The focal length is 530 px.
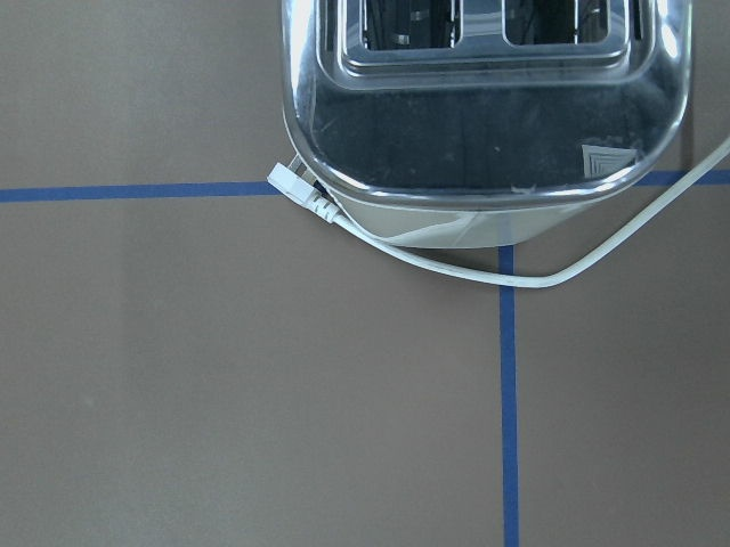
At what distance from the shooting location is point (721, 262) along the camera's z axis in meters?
0.356

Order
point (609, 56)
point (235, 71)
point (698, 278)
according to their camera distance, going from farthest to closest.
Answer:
point (235, 71)
point (698, 278)
point (609, 56)

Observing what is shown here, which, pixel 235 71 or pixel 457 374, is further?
pixel 235 71

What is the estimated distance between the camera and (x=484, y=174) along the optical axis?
0.192 m

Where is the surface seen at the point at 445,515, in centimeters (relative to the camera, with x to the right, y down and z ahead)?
(5.5, 16.6, 36.6)

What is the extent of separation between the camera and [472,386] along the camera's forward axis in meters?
0.368

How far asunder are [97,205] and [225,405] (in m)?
0.179

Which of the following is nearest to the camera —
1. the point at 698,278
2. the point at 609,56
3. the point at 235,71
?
the point at 609,56

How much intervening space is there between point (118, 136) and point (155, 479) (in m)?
0.258

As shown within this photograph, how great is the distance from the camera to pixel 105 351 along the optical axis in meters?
0.395

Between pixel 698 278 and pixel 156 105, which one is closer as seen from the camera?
pixel 698 278

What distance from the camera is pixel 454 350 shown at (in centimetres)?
37.0

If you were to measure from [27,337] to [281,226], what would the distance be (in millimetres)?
213

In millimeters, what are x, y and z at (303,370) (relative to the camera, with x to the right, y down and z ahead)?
(-44, 68, 380)

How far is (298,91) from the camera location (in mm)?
200

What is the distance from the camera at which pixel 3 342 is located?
1.322 feet

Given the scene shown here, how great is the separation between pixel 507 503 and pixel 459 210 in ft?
0.822

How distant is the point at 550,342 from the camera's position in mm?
364

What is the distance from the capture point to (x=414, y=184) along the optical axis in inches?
7.64

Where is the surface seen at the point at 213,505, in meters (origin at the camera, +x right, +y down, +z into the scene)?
(-0.109, 0.166, 0.382)

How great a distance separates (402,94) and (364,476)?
0.274 m

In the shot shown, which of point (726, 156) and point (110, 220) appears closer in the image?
point (726, 156)

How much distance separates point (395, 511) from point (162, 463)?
172mm
